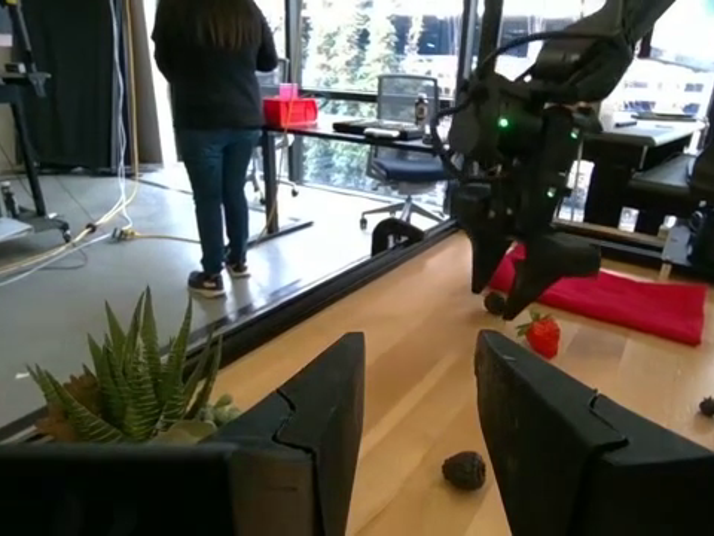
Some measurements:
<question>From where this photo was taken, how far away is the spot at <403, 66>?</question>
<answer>I'd say 348.0cm.</answer>
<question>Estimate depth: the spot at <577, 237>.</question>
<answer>Roughly 76.6cm.</answer>
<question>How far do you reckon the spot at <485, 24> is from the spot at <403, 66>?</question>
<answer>Somewhere around 250.9cm.</answer>
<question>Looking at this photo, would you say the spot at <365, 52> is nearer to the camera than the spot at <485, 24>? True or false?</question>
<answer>false</answer>
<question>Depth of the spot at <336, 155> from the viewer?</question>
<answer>I'd say 396.7cm.</answer>
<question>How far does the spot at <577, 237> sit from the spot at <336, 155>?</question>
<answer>I get 335.8cm.</answer>
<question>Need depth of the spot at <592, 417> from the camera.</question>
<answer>The camera is 6.5cm from the spot at <592, 417>.</answer>
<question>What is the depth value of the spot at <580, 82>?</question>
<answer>The camera is 41.7cm from the spot at <580, 82>.</answer>
